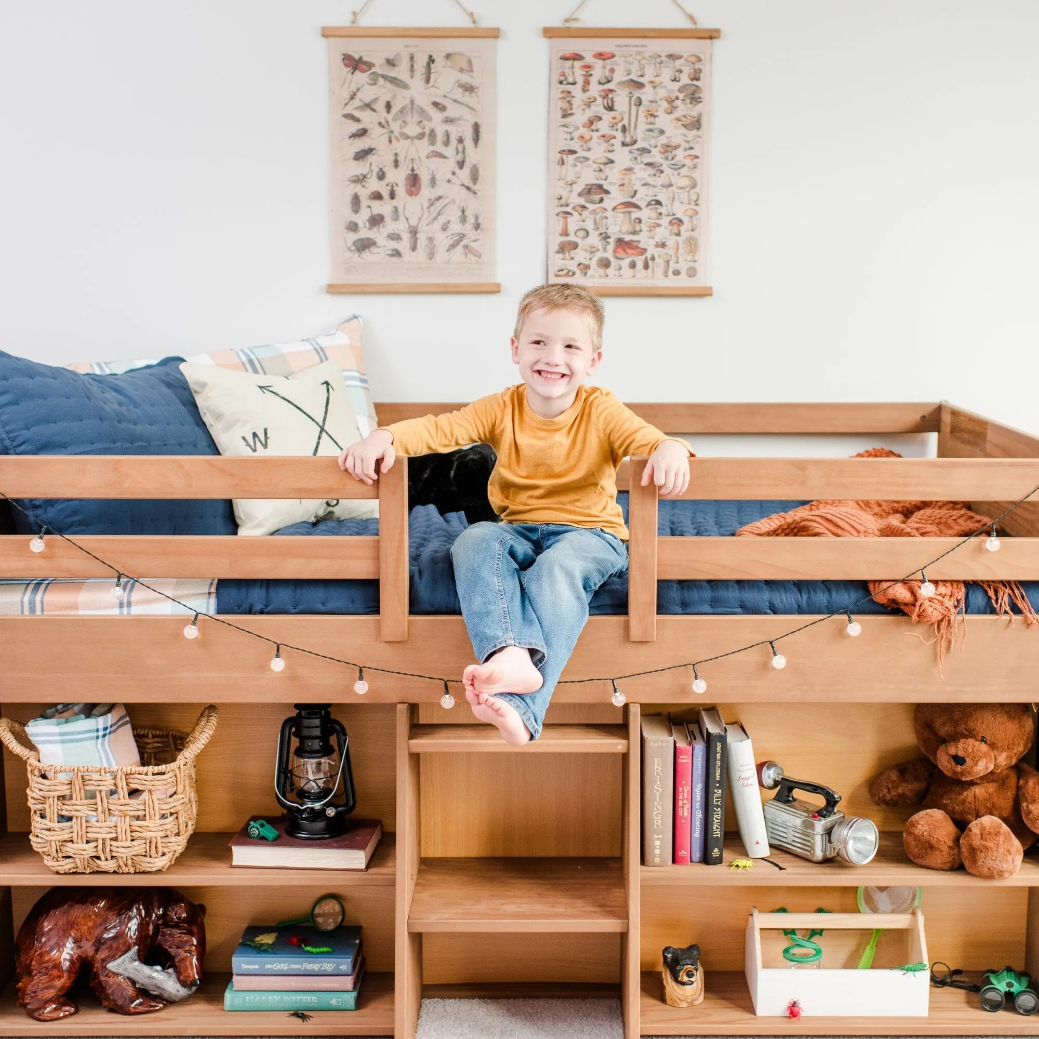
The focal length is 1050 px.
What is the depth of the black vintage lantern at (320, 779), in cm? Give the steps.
Edge pixels: (307, 703), (321, 839)
Physical size ≈ 23.7 cm
Size in pixels = √((321 - 307)² + (839 - 703)²) = 137 px
Distance = focal length × physical size / size in pixels = 1050 × 23.7 / 137 = 181.6 cm
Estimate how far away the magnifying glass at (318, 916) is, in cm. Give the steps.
Edge pixels: (279, 927), (334, 894)
Physical size ≈ 11.6 cm
Size in pixels = √((334 - 279)² + (927 - 894)²) = 64 px
Distance = focal length × physical size / size in pixels = 1050 × 11.6 / 64 = 190.3 cm
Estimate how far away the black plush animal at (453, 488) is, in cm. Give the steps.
Edge pixels: (407, 465), (494, 465)
Physical size ≈ 18.5 cm
Size in pixels = 494 - 407 = 87 px
Distance = focal length × physical size / size in pixels = 1050 × 18.5 / 87 = 223.3 cm
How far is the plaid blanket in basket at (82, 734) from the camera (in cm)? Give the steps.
Edge pixels: (26, 733), (132, 733)
Physical size ≈ 17.3 cm
Size in pixels = 132 - 26 = 106 px
Distance = focal length × physical size / size in pixels = 1050 × 17.3 / 106 = 171.4 cm
